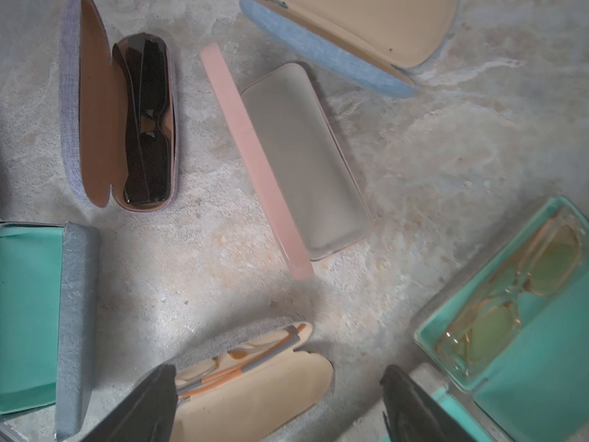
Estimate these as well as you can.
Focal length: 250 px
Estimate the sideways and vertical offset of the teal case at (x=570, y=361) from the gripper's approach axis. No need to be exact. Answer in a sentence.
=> Aligning the claw with the teal case at (x=570, y=361) in the gripper's own frame takes 195 mm to the right and 59 mm down.
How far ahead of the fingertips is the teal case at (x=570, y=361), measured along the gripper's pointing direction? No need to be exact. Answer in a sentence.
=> The approach depth from the fingertips to the teal case at (x=570, y=361) is about 50 mm.
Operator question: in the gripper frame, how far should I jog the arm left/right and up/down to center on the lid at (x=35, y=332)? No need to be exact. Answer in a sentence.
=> To line the gripper up with the lid at (x=35, y=332) in its own frame, it should move 232 mm to the left and 98 mm down.
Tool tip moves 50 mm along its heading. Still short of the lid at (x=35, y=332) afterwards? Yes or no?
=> Yes.
